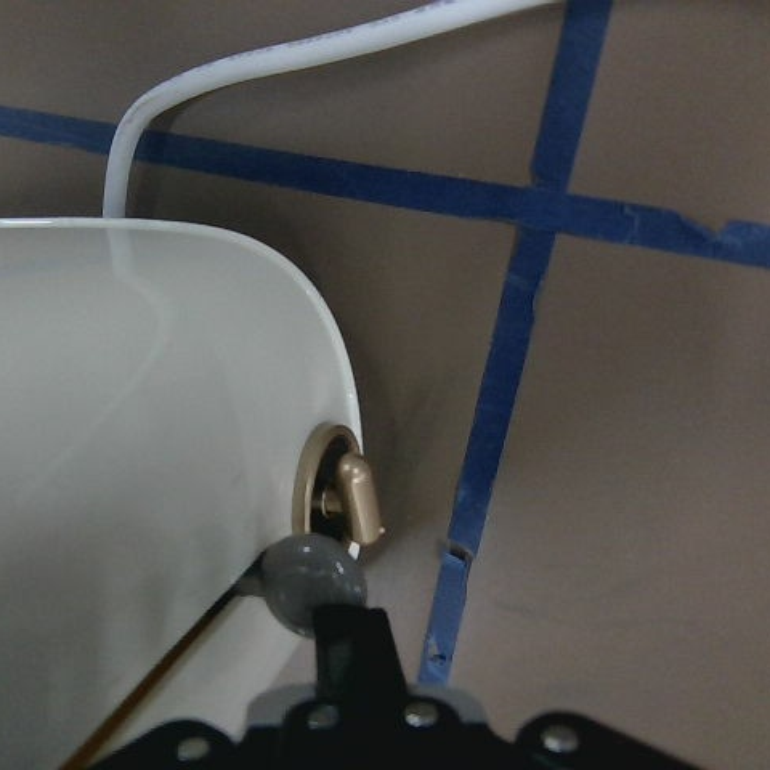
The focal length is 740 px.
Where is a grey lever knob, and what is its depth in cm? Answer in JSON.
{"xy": [358, 494], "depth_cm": 18.7}
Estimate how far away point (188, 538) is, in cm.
14.8
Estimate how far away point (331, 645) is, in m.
0.14
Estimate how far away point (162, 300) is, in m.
0.16
